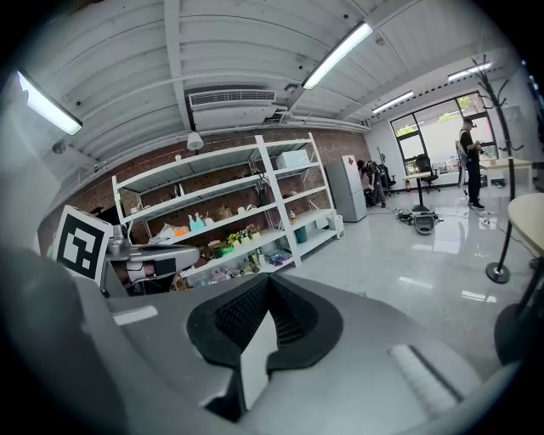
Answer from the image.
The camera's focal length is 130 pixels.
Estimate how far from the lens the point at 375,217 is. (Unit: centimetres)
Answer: 223
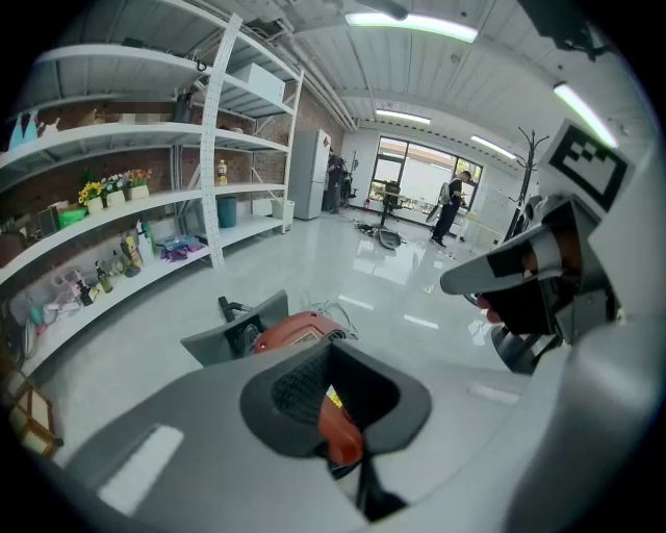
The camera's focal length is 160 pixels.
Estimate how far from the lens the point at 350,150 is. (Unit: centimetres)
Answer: 393
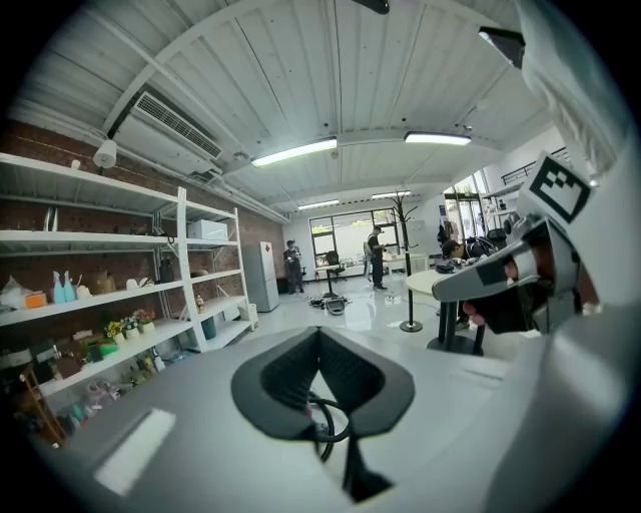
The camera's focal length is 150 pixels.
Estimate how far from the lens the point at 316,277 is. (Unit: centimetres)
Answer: 502
